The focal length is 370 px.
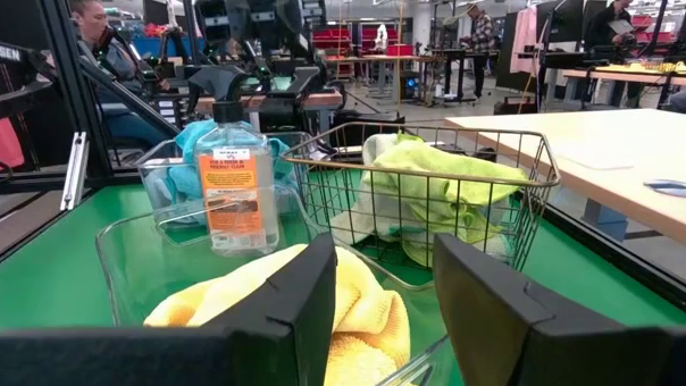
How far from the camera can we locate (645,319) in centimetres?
32.6

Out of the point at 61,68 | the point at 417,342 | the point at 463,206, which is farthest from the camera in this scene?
the point at 61,68

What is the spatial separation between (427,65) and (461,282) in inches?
221.84

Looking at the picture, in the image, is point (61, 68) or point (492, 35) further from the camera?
point (492, 35)

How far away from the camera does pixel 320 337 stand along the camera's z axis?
0.079m

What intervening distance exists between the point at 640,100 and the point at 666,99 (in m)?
0.517

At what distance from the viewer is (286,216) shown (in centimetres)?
53.3

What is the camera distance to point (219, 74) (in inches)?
15.30

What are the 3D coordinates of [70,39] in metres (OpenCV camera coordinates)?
(-0.457, -0.259, 0.620)

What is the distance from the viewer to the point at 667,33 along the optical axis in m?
3.878

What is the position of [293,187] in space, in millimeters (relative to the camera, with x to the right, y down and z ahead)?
(-70, -7, 527)

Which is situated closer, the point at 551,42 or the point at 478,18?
the point at 551,42

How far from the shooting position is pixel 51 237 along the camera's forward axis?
52.2 cm

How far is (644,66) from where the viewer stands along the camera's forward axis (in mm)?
3361

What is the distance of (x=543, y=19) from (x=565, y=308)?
16.823 feet

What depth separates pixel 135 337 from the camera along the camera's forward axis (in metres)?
0.035

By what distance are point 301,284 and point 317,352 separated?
1.5cm

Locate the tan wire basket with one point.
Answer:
[339,212]
